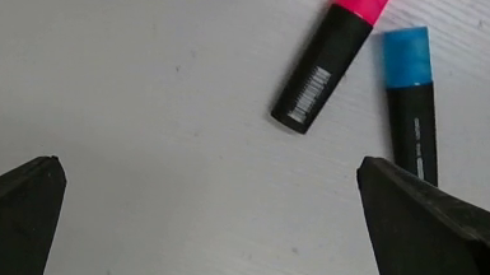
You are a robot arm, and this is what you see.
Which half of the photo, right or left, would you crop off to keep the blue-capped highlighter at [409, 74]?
left
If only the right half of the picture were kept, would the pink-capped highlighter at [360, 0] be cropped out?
no
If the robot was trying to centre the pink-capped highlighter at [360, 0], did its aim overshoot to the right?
no
